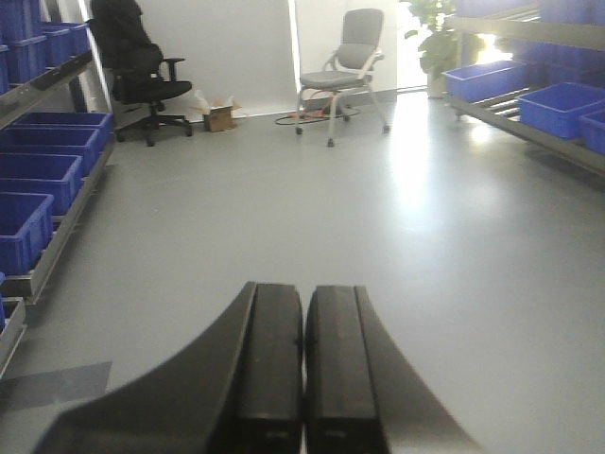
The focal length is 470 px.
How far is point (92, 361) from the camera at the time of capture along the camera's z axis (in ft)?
5.027

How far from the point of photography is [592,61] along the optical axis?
2704 millimetres

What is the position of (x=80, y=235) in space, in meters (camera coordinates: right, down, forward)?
(-1.063, 0.150, 2.387)

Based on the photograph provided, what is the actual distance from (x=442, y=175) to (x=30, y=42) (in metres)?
2.114

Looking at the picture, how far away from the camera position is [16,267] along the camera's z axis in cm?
156.8

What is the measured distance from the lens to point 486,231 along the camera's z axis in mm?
2061

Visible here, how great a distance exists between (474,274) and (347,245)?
53.3 centimetres

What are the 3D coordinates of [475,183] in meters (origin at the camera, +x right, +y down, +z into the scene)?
(1.000, -0.126, 2.532)

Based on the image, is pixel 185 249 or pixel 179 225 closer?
pixel 185 249

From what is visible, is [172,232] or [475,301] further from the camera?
[172,232]

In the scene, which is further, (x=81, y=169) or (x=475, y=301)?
(x=81, y=169)

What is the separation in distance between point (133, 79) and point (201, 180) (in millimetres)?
1272

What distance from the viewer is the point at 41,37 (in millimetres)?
1953

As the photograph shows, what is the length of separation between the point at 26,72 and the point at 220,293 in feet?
3.845

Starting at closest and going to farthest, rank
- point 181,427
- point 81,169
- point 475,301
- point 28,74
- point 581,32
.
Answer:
1. point 181,427
2. point 475,301
3. point 28,74
4. point 581,32
5. point 81,169

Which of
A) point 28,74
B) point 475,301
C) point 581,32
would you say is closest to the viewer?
point 475,301

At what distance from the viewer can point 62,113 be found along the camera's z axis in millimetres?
2996

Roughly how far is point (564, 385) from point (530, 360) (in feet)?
0.358

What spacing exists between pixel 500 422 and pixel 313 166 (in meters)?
2.018

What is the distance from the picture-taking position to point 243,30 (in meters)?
4.131

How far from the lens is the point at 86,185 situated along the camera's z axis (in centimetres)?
240.2

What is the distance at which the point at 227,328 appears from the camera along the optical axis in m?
0.101

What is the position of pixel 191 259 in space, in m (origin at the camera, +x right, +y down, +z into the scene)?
(-0.440, 0.237, 2.077)
